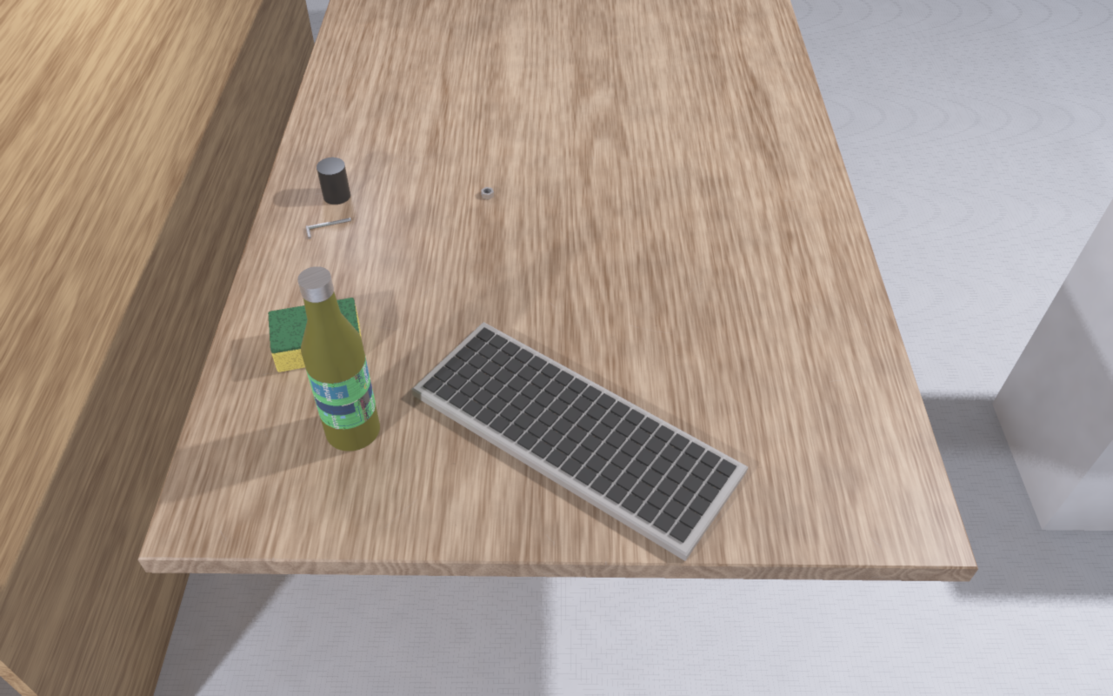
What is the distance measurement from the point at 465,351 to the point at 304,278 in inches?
10.61

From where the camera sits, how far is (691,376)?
3.521 feet

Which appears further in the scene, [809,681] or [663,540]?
[809,681]

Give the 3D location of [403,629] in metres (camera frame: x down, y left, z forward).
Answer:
(0.478, 0.261, 1.563)

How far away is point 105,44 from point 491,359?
75.1 cm

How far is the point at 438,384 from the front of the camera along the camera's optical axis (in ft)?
3.404

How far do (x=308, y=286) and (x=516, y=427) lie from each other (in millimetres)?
282

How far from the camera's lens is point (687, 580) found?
1630 mm

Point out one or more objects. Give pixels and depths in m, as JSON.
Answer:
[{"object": "hex key", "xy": [324, 224], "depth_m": 1.238}, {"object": "cylinder", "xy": [333, 180], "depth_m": 1.241}]

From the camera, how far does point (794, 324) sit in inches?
44.53

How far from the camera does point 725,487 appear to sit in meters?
0.955

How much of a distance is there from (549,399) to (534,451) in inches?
2.82

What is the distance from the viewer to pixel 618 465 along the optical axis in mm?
968

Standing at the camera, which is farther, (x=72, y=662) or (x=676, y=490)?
(x=72, y=662)

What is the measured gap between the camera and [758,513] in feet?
3.119

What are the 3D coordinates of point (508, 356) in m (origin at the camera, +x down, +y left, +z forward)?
(0.010, 0.056, 1.068)

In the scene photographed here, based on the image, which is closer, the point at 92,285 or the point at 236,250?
the point at 92,285

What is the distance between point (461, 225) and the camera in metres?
1.245
